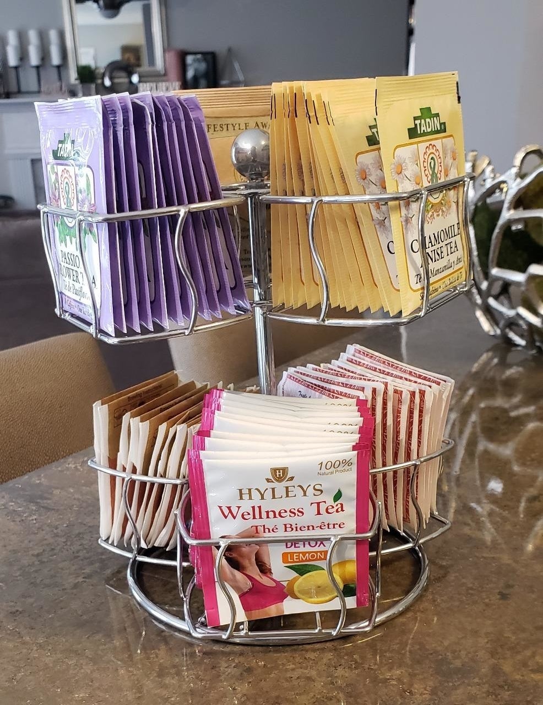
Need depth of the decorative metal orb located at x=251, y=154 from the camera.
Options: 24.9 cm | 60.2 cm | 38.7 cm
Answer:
38.7 cm
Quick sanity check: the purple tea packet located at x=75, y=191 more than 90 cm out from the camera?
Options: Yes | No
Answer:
No
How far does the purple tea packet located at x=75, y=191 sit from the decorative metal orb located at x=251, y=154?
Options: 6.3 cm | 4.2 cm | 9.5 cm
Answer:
6.3 cm
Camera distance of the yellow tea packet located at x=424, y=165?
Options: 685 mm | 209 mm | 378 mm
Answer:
378 mm
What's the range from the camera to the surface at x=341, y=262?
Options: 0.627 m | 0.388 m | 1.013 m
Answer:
0.388 m
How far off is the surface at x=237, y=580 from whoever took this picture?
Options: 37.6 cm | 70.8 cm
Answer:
37.6 cm
